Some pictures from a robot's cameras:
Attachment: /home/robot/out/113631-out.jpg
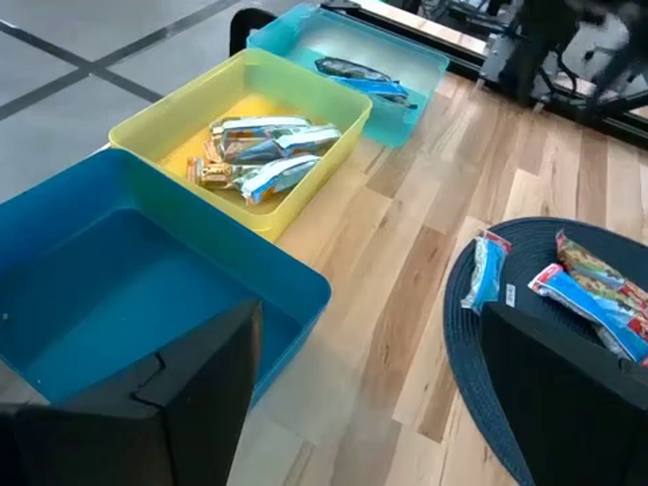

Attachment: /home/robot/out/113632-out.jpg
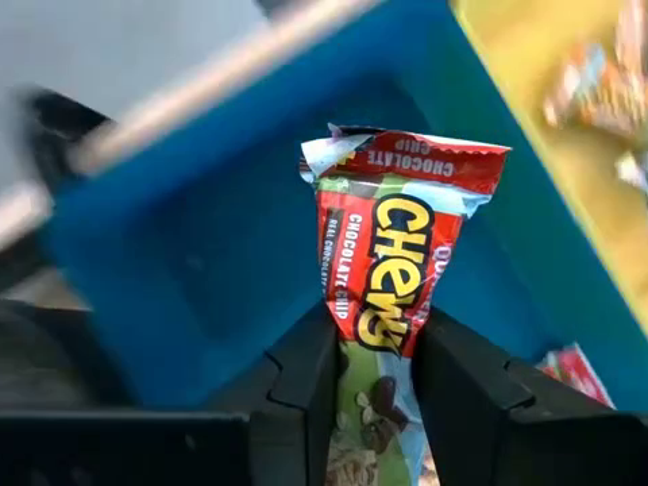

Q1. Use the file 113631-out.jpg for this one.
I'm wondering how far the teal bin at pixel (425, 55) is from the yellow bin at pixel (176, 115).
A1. Roughly 416 mm.

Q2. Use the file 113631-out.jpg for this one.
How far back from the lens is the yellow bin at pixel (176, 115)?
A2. Roughly 491 mm.

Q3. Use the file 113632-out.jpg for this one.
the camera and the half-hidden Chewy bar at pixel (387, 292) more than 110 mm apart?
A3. No.

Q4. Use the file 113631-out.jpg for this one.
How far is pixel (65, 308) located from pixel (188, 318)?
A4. Roughly 100 mm.

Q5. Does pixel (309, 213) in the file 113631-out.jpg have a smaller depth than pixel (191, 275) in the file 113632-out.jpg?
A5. No.

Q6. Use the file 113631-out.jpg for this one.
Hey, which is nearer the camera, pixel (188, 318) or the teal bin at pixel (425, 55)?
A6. Pixel (188, 318).

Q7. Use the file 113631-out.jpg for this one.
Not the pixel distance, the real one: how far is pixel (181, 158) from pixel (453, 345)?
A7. Roughly 360 mm.

